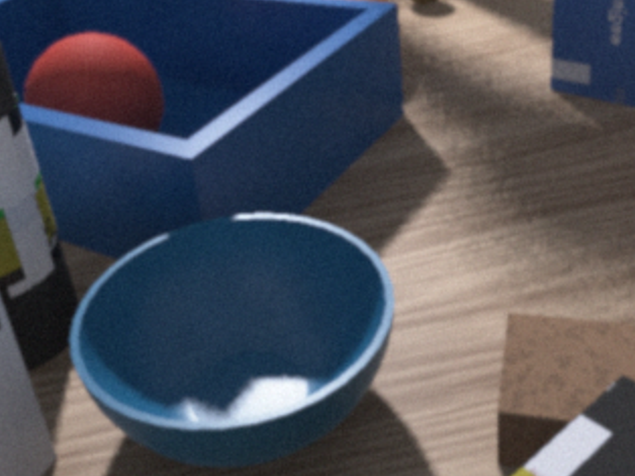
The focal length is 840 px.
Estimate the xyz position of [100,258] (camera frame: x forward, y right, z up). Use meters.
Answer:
(0.443, -0.115, -0.010)

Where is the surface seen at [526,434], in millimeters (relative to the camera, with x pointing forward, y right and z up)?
(299, 71, -66)

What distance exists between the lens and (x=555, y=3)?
1.685 ft

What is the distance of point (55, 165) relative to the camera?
1.390ft

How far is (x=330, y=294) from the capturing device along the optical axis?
36.3cm

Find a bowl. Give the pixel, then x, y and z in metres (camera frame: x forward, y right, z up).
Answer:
[235, 337], at (0.373, -0.036, -0.043)

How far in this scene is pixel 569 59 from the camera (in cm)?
52.8

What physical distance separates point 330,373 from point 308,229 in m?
0.060

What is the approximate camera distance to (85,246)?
1.473ft

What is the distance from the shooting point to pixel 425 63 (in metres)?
0.603

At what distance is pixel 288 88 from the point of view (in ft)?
1.372

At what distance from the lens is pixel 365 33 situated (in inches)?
18.62
